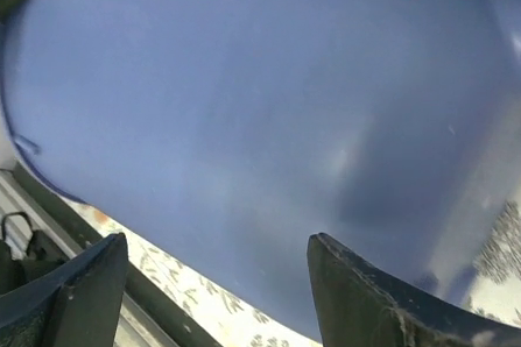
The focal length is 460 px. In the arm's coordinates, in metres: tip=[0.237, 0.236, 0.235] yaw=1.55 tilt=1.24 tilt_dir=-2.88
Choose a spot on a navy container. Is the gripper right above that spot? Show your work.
Navy container: pixel (243, 84)
Spot straight below the gripper: (274, 250)
Gap right in the image ≈ -0.005 m
Gap up in the image ≈ 0.066 m
Image right, in the arm's axes = (cos(yaw), sin(yaw)) = (cos(1.55), sin(1.55)) = (0.021, 1.000)
Image up, in the arm's axes = (-sin(yaw), cos(yaw)) = (-1.000, 0.021)
Move = gap right * image right + gap up * image up = -0.005 * (0.021, 1.000) + 0.066 * (-1.000, 0.021) = (-0.066, -0.004) m
Goal = tip + move = (0.237, 0.236) + (-0.066, -0.004) = (0.171, 0.232) m
Length of the move = sqrt((-0.066)^2 + (-0.004)^2) = 0.066 m
Lined up (within 0.02 m)? 0.066 >= 0.02, so no
